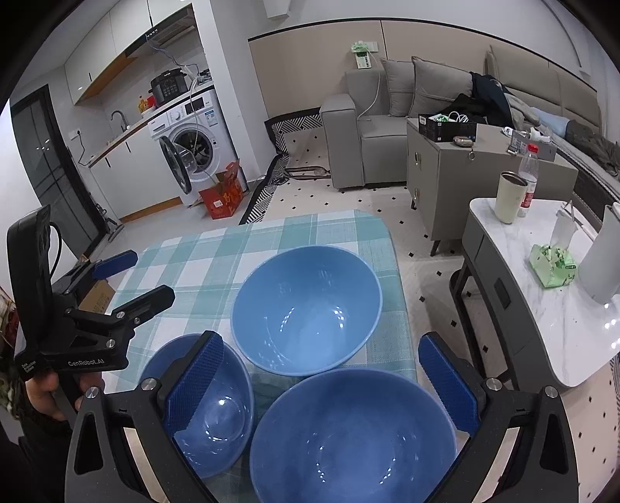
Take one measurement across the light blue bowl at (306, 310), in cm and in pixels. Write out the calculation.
Physical size ≈ 16.7 cm
Edge pixels: (232, 334), (381, 287)
Size in pixels = √((381 − 232)² + (334 − 287)²) = 156 px
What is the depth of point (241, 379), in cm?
21.8
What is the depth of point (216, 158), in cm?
144.6
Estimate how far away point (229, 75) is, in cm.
103.3
